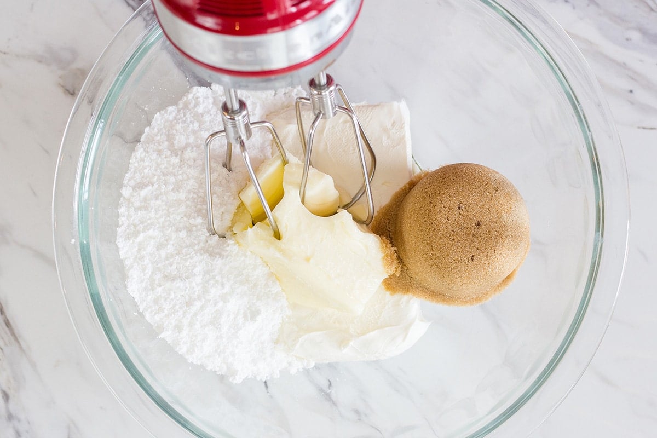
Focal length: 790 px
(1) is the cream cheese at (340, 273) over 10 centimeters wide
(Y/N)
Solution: N
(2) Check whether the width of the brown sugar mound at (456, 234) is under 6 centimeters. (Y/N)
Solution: N
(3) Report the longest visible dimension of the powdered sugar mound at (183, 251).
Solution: 14.0 centimeters
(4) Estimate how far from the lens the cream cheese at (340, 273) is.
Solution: 38.1 centimeters
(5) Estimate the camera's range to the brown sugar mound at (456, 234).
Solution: 37.0 centimeters
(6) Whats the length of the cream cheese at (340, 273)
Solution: 12.9 centimeters
